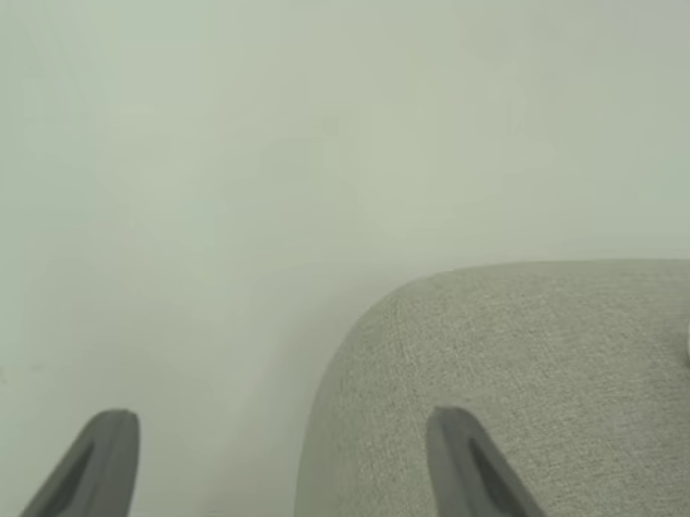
(1) How far into the scene is the spot at (176,179), counting from the camera?
Solution: About 47.2 centimetres.
(2) Estimate depth: the spot at (347,200).
Solution: About 48.8 centimetres.
(3) Depth to the spot at (267,307), please.
Solution: About 51.3 centimetres.
(4) Is the gap between the camera and the spot at (57,277) smaller than 100 centimetres? Return a boolean.
Solution: True
(5) Determine whether the spot at (553,224) is located at a distance greater than 90 centimetres from the camera. Return a boolean.
Solution: False
